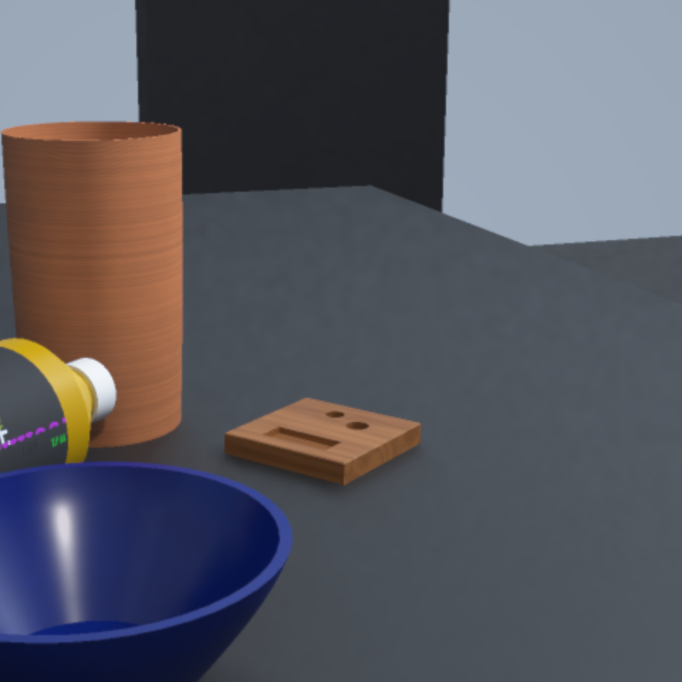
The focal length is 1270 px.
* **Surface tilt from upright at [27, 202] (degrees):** 1
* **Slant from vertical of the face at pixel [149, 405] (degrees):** 2
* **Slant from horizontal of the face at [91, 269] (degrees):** 89
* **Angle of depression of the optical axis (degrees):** 16
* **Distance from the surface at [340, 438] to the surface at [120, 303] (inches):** 5
